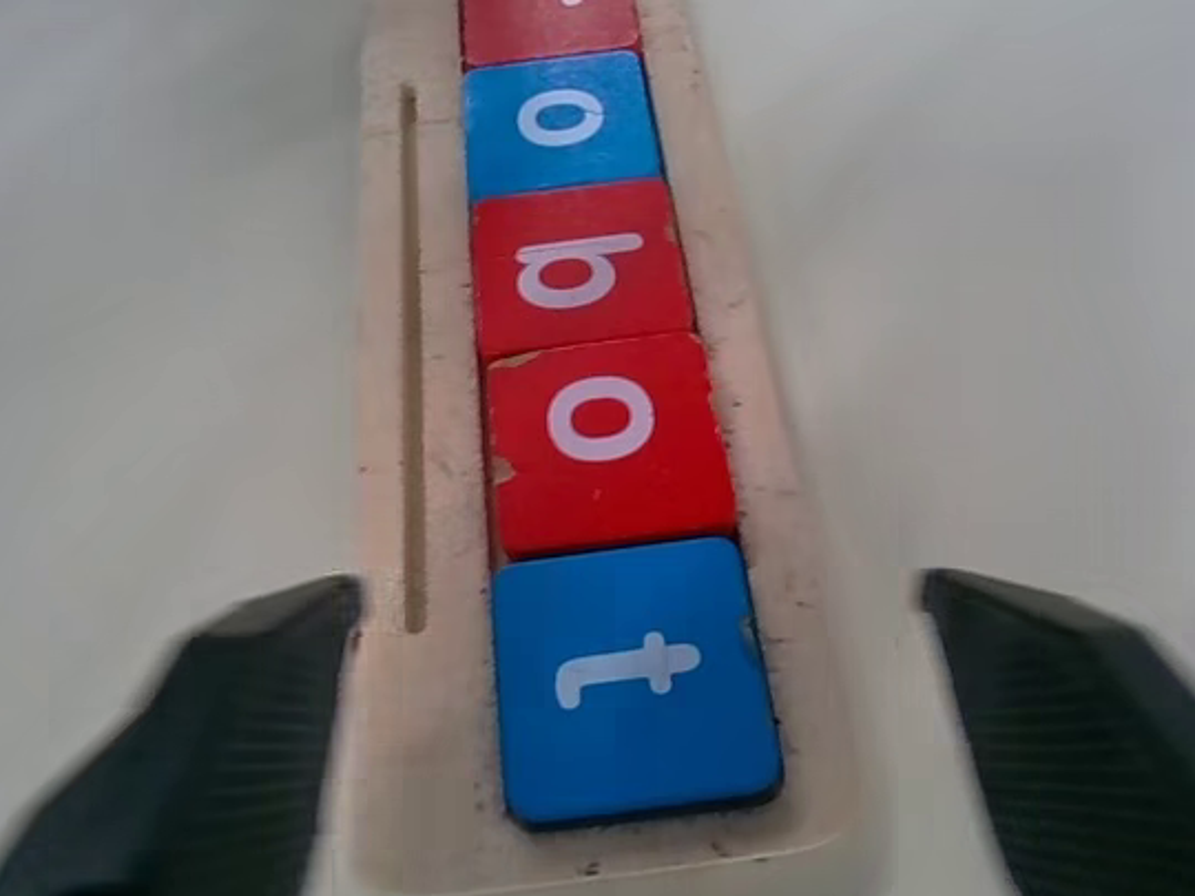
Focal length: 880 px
In reality, the red block at <607, 443> is 30mm wide.
From the look of it, the red block at <607, 443> is 117mm from the camera.
